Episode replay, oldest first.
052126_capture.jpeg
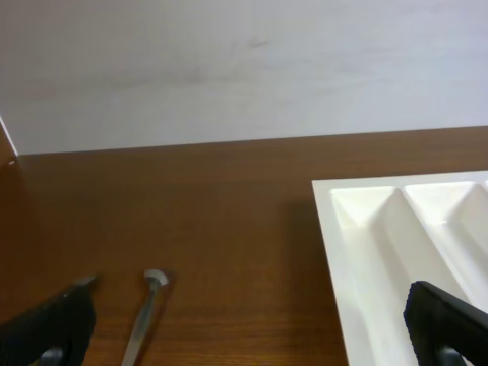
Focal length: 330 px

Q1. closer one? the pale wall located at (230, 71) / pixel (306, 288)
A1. Pixel (306, 288) sits closer.

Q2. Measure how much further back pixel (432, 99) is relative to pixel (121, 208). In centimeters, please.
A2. About 9.6cm further away.

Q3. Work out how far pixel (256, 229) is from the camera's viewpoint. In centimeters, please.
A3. 39.3cm or so.

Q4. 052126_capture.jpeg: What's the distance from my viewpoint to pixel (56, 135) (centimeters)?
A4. It's about 64.2cm away.

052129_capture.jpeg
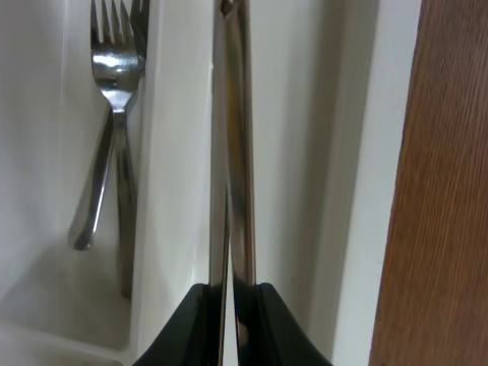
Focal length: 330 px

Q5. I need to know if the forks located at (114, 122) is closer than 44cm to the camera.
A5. yes

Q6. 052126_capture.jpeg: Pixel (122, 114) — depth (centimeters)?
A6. It's about 61.2cm away.

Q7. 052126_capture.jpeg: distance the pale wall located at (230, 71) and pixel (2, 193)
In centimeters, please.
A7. 42.3cm

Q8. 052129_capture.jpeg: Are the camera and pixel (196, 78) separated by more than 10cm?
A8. yes

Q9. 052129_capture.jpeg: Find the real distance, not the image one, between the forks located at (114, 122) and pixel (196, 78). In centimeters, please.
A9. The distance is about 6.2cm.

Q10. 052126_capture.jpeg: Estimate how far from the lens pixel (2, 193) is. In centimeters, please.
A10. Maybe 53.8cm.

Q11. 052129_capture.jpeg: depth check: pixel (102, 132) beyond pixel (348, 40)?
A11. yes

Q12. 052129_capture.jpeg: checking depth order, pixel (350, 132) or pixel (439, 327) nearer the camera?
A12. Pixel (350, 132), I think.

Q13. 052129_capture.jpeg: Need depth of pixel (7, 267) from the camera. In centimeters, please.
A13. 19.8cm.

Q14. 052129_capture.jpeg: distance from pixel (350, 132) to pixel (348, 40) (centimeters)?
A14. That's roughly 5.8cm.

